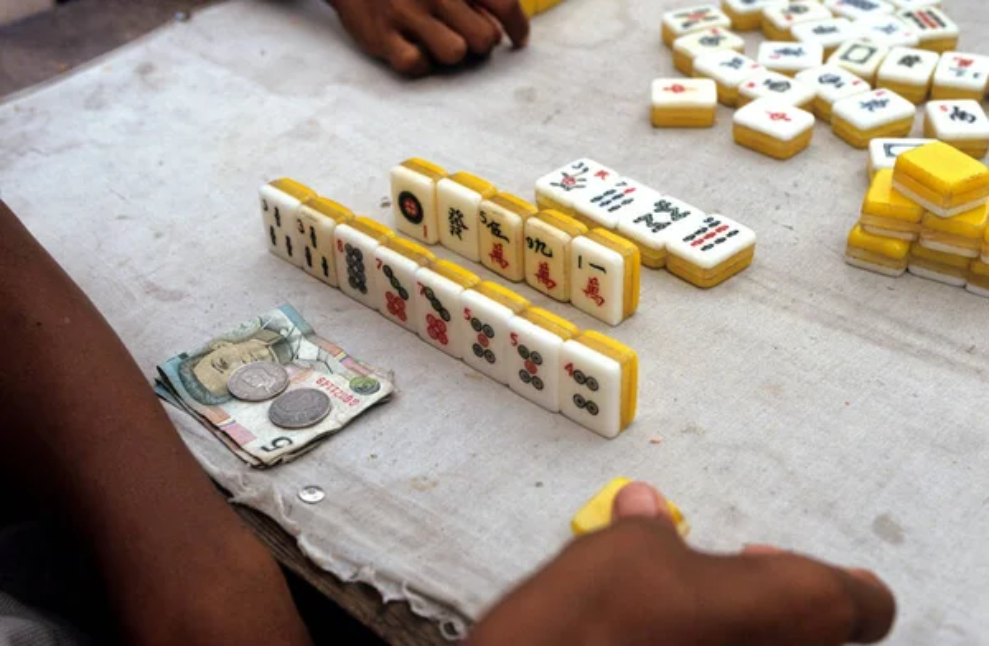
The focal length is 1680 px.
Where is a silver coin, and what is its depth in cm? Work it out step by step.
Pixel: (299, 407)
Edge pixels: (269, 416), (328, 401)
Size in pixels = sqrt((328 - 269)^2 + (416 - 401)^2) = 61 px
Real size ≈ 2.3 cm
Distance = focal length * real size / size in pixels = 1680 * 2.3 / 61 = 63.3 cm
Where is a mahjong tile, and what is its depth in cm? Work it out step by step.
Pixel: (462, 213)
Edge pixels: (460, 254), (462, 173)
Size in pixels = sqrt((462 - 460)^2 + (254 - 173)^2) = 81 px
Real size ≈ 3.4 cm
Distance = focal length * real size / size in pixels = 1680 * 3.4 / 81 = 70.5 cm
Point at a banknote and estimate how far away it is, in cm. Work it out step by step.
Pixel: (302, 368)
Edge pixels: (155, 386), (393, 384)
Size in pixels = sqrt((393 - 155)^2 + (386 - 384)^2) = 238 px
Real size ≈ 9.1 cm
Distance = focal length * real size / size in pixels = 1680 * 9.1 / 238 = 64.2 cm
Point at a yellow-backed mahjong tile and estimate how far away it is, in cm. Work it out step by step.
Pixel: (604, 511)
Edge pixels: (577, 511), (683, 514)
Size in pixels = sqrt((683 - 577)^2 + (514 - 511)^2) = 106 px
Real size ≈ 3.6 cm
Distance = focal length * real size / size in pixels = 1680 * 3.6 / 106 = 57.1 cm
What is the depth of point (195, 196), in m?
0.766
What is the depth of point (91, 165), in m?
0.792
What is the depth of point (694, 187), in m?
0.752
